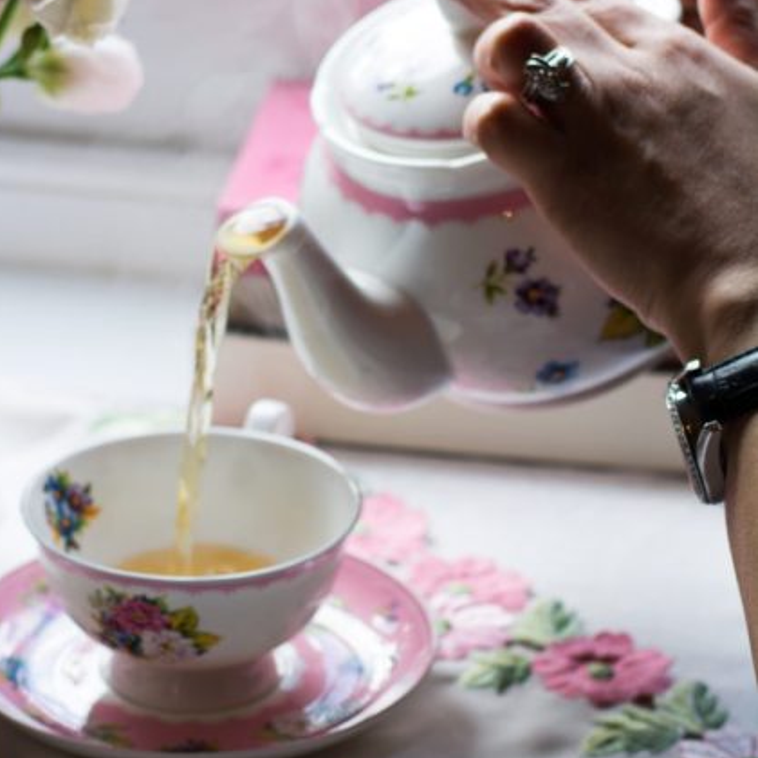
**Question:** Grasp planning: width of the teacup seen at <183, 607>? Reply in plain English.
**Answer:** About 0.10 m, judging by the image.

